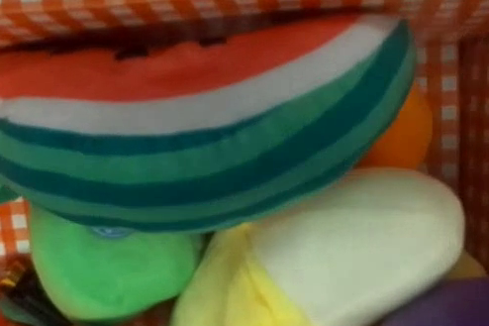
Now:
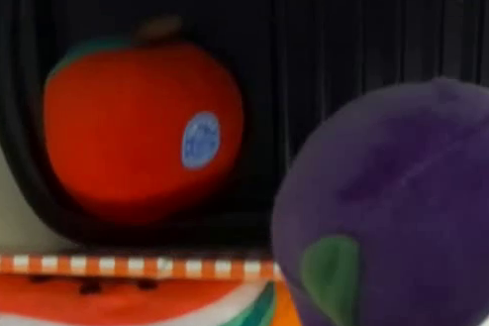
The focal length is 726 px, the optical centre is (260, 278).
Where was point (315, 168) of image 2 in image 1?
moved
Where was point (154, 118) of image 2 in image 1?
out of view
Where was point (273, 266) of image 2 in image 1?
out of view
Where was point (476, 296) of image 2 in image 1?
moved
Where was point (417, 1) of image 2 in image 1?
out of view
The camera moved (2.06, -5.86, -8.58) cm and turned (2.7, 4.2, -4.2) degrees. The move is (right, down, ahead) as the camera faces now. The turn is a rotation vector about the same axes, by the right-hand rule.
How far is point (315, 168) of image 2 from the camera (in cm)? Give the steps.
In image 1: it moved, so can't triangulate
Depth ≈ 15.7 cm
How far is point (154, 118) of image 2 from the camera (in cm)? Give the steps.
In image 1: out of view, so can't triangulate
Depth ≈ 28.0 cm
